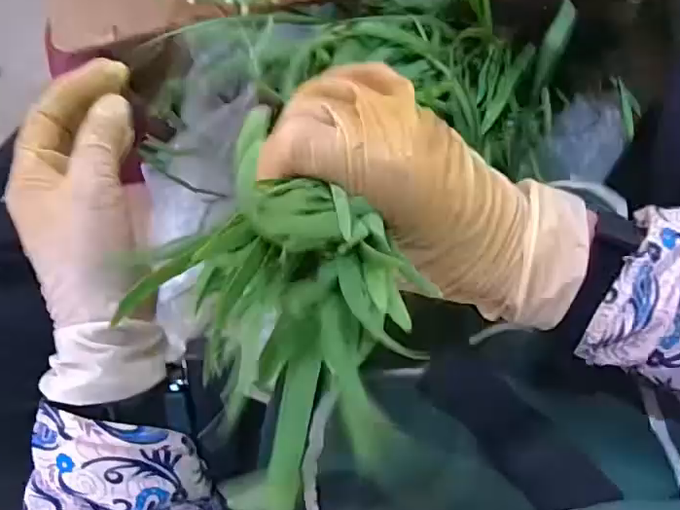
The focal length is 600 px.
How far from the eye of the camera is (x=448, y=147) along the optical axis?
237 mm

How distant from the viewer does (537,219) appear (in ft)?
0.798

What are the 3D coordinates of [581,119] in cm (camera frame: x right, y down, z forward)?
(23.9, -13.6, 55.5)

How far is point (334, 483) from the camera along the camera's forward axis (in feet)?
0.983

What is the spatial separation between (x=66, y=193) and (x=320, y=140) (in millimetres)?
117

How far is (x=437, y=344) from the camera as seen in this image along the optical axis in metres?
0.399

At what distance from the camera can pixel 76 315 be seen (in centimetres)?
24.8

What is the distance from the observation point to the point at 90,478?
0.240m

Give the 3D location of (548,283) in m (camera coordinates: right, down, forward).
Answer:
(0.087, 0.012, 0.242)

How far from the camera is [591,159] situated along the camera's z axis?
52.5 cm

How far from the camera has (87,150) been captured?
25.4 centimetres

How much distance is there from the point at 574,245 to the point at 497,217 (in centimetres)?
3.7

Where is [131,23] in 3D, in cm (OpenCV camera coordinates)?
(-16.9, -18.6, 43.9)

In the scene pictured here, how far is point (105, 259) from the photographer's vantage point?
24.8 centimetres
